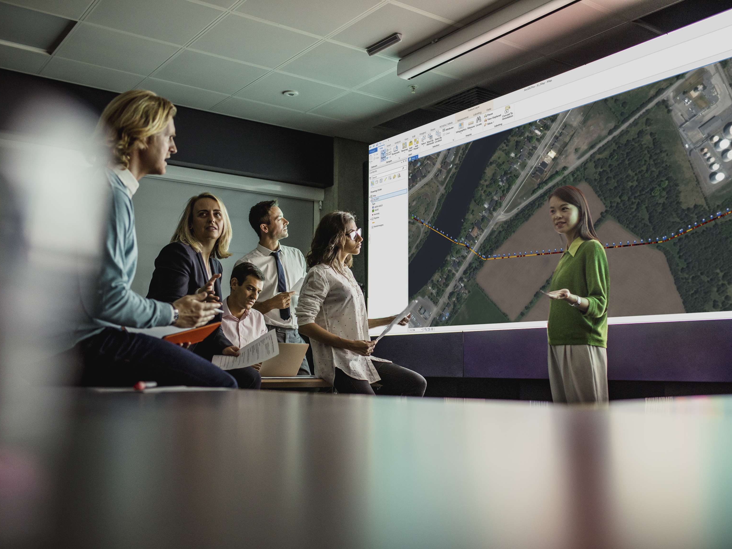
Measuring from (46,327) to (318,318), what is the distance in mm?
1390

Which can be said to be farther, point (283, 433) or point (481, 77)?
point (481, 77)

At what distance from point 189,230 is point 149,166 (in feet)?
2.46

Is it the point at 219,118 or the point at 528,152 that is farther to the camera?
the point at 219,118

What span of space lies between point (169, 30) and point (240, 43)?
1.30 feet

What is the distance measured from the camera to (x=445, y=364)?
3.83 m

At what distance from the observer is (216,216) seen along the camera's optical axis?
2.13 m

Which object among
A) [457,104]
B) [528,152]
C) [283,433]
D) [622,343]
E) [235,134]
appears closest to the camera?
[283,433]

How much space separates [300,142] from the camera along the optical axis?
5.21 metres

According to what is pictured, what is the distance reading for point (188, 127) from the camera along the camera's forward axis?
4.70 metres

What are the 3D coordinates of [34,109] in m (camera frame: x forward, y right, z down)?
(4.12, -2.16, -1.08)

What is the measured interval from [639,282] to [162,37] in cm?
292

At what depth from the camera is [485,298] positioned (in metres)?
3.59

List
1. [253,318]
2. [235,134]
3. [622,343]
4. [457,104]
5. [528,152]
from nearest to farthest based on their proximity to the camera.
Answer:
[253,318] < [622,343] < [528,152] < [457,104] < [235,134]

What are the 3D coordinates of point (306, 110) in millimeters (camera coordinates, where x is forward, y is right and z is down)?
(4740, -448, -1241)

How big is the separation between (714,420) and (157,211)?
4.80 meters

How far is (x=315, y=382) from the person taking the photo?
2154 millimetres

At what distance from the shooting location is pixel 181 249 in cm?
181

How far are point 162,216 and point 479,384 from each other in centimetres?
265

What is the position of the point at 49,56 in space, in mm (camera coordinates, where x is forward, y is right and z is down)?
(3864, -1933, -1331)

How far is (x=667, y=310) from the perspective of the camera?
274cm

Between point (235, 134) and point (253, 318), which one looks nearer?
point (253, 318)

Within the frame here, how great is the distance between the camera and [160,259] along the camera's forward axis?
178 centimetres
